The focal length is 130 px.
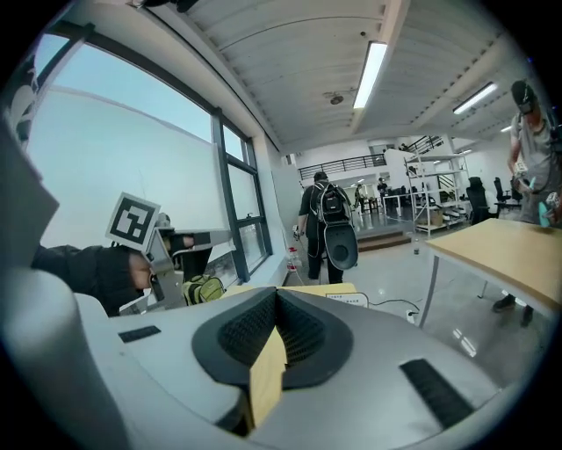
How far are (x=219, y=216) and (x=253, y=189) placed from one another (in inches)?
38.96

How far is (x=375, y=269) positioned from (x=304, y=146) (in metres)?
3.097

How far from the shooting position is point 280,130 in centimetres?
252.3

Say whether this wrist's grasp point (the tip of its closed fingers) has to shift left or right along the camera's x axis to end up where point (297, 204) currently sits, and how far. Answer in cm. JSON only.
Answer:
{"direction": "right", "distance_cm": 31.7}

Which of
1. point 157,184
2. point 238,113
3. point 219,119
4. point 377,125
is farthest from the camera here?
point 377,125

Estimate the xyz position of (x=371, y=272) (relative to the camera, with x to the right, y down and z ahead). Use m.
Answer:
(1.335, 0.696, 1.623)

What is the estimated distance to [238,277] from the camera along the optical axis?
4.711 feet

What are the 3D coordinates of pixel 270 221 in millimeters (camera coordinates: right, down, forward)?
(-142, -46, 2241)

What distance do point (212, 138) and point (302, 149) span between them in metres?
2.471

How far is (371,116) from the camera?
80.64 inches

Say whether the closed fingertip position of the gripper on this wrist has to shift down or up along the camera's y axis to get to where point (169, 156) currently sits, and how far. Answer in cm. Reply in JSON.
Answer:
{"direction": "up", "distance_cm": 59.6}

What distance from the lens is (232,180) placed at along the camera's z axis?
62.75 inches

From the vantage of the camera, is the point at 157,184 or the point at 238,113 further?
the point at 238,113

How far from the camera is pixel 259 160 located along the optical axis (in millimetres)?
2193

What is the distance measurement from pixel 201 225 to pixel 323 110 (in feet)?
9.159

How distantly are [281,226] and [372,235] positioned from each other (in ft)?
6.984

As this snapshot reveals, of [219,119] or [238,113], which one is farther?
[238,113]

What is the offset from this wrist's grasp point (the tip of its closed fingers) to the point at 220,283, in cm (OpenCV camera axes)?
(-39.8, 36.1, 74.1)

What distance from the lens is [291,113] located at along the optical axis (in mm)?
2029

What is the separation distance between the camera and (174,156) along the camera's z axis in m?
0.850

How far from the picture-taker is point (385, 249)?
2.169 metres

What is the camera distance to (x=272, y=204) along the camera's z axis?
7.207 ft

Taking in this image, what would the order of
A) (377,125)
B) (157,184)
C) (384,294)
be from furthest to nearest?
(377,125) > (384,294) > (157,184)

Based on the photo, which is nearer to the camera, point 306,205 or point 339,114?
point 306,205

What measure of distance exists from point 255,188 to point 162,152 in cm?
154.7

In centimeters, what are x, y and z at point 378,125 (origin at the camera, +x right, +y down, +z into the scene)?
(245.6, -245.1, 234.5)

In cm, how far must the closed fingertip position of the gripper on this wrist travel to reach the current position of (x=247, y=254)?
172.3
